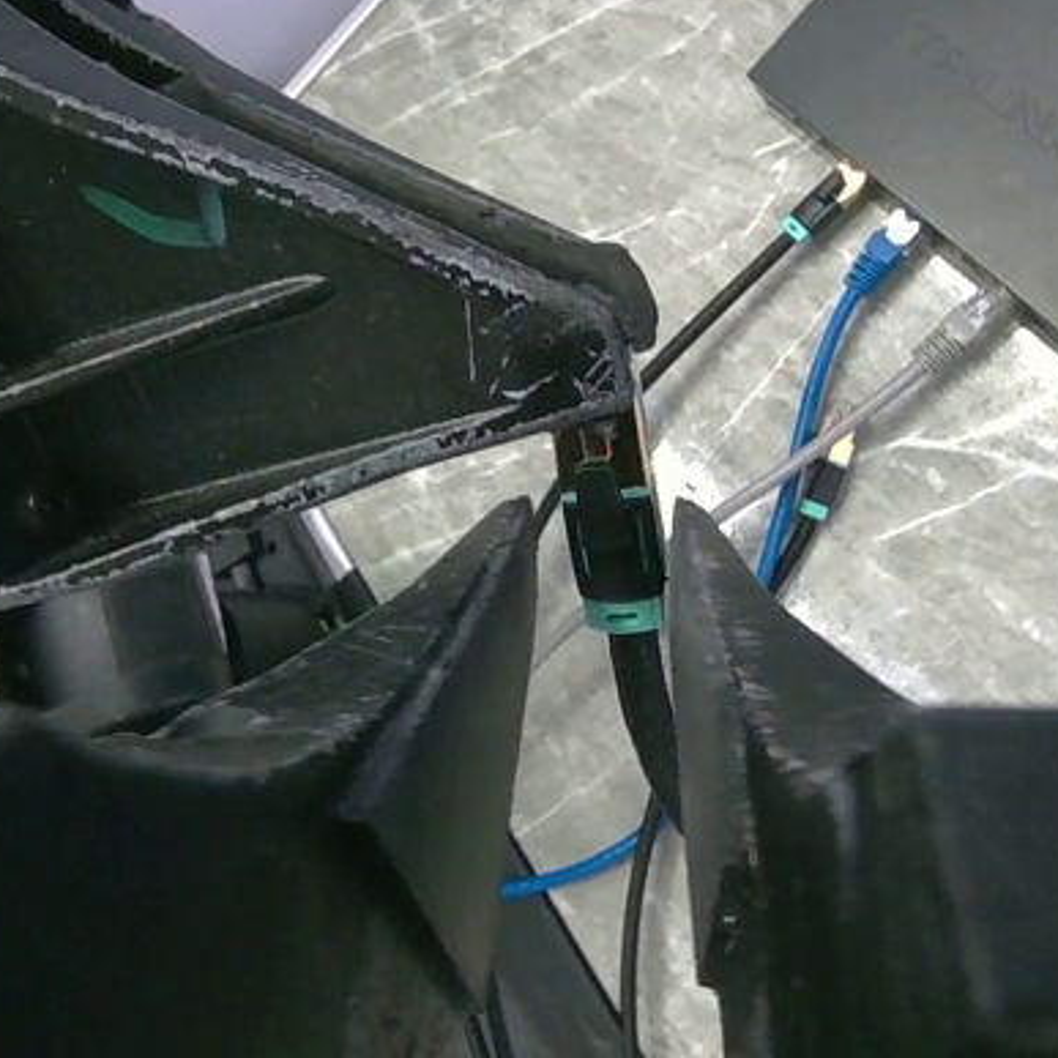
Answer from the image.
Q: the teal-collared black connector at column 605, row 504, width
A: 0.011 m
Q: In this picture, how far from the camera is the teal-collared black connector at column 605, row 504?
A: 0.135 m
